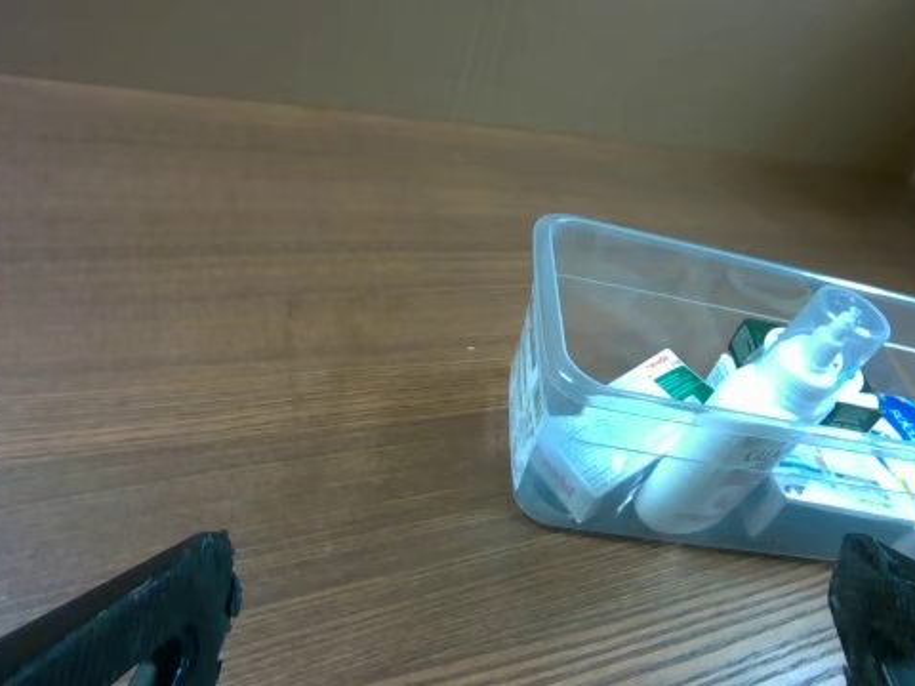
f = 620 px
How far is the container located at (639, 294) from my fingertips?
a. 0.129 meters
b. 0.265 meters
b
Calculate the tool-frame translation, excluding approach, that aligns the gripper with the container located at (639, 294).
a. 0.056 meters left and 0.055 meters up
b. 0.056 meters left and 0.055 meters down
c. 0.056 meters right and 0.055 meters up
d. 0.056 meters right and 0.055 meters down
d
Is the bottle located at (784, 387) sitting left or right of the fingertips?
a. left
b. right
b
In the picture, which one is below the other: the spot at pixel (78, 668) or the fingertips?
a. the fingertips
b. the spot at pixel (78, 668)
b
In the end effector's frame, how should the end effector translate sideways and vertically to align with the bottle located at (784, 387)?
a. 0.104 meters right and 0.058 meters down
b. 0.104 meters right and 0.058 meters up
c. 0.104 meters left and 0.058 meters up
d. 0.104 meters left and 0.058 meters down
a
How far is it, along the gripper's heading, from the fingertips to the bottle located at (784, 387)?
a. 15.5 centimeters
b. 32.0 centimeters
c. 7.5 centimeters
a
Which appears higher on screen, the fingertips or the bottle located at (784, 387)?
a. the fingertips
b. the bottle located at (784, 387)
b
